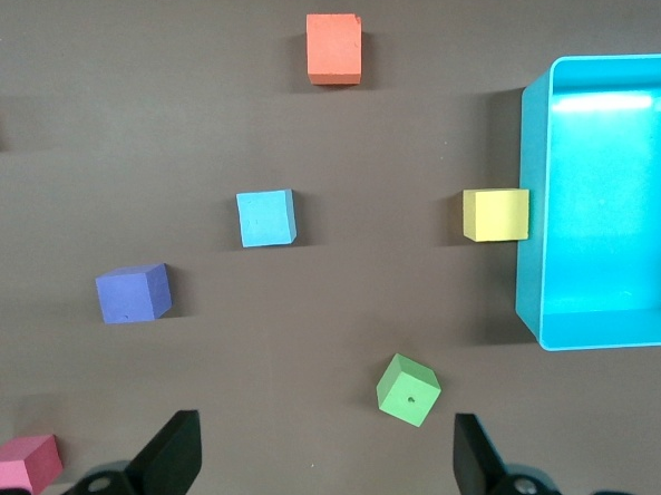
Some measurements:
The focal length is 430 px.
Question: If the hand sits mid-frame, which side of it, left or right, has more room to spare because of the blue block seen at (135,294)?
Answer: right

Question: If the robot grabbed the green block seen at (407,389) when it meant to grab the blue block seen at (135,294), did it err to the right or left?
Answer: right

